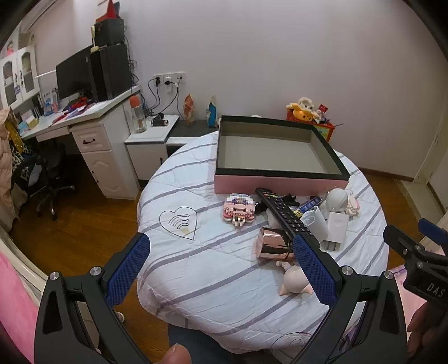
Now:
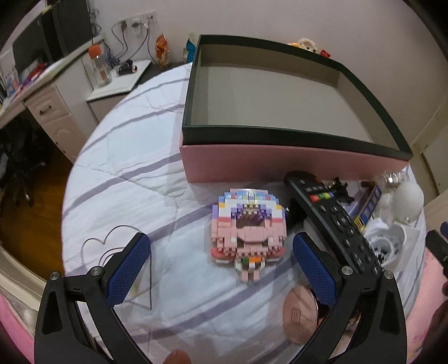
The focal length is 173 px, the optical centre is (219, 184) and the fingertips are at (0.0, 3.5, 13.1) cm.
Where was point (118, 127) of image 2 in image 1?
[179, 166]
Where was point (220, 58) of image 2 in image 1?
[233, 130]
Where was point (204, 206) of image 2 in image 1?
[222, 201]
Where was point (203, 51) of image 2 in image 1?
[223, 125]
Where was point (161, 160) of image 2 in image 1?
[202, 183]
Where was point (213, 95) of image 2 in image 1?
[228, 154]
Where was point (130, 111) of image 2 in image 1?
[184, 159]
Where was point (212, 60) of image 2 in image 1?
[228, 132]
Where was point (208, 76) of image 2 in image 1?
[225, 141]
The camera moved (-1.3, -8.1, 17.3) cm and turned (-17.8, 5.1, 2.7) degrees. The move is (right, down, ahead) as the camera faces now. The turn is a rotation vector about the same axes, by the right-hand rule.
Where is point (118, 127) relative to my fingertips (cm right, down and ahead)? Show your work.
Match in image 1: (179, 166)
Lens distortion: too large to triangulate
Depth by eye ≈ 16.3 cm
Right of the camera ≈ -11.4 cm
Down from the camera ≈ -6.4 cm
Offset = (right, down, depth) - fingertips = (-11.4, -6.4, 16.3) - (0.0, 3.5, 13.1) = (-11.4, -9.9, 3.2) cm
If I closed now, would that point be between the fingertips? no
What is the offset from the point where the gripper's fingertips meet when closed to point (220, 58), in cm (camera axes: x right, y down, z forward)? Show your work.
Match in image 1: (233, 130)
Lens distortion: too large to triangulate
Depth by eye ≈ 23.2 cm
Right of the camera ≈ 0.1 cm
Down from the camera ≈ -21.0 cm
Offset = (right, down, depth) - fingertips = (0.1, -21.0, 23.2) - (0.0, 3.5, 13.1) = (0.1, -24.5, 10.1) cm
If I closed now, would that point be between the fingertips? no
